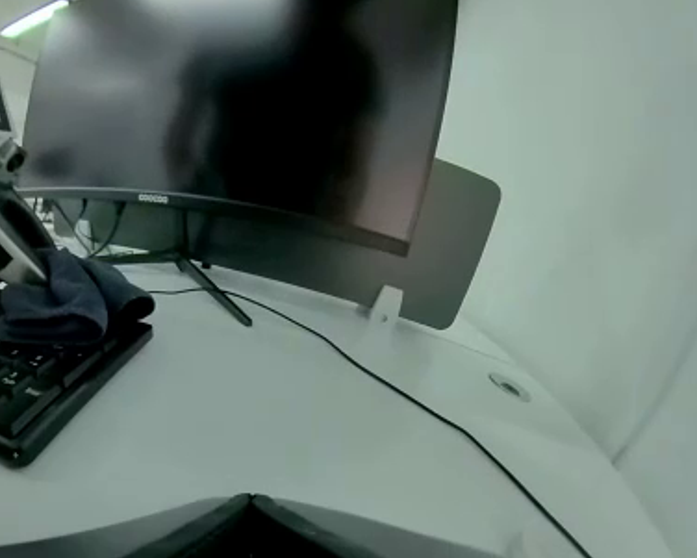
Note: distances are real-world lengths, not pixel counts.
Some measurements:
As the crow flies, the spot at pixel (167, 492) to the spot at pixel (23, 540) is 6 cm.
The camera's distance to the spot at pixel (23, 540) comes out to 2 cm.
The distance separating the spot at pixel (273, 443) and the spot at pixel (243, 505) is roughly 5 cm.
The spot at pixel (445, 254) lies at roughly 45 cm from the camera.
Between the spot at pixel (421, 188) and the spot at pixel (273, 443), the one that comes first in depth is the spot at pixel (273, 443).
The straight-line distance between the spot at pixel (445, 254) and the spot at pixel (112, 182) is 48 cm.
